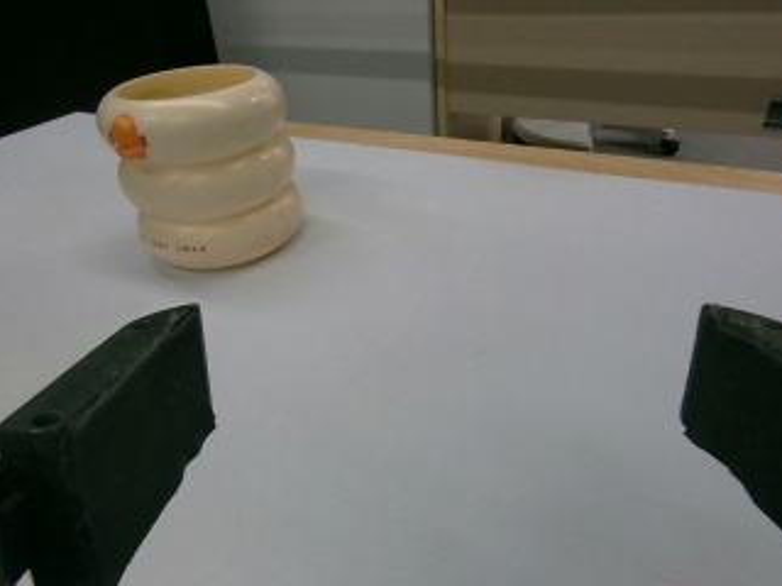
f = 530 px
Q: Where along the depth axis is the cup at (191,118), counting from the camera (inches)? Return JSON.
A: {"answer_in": 10.4}
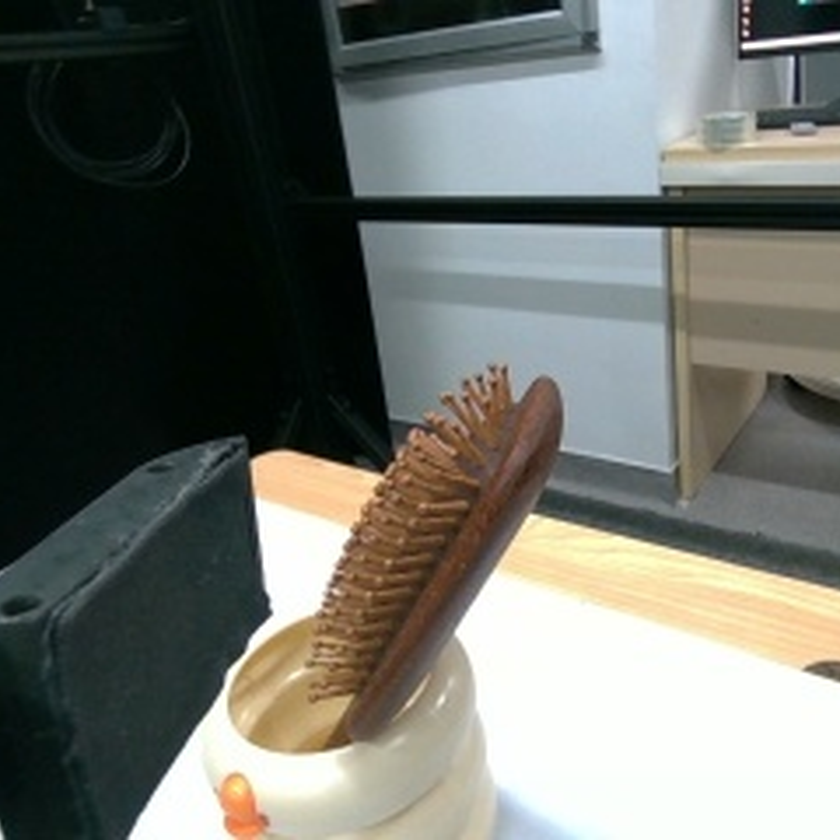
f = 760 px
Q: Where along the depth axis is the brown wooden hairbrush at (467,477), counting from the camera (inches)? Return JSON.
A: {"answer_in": 8.2}
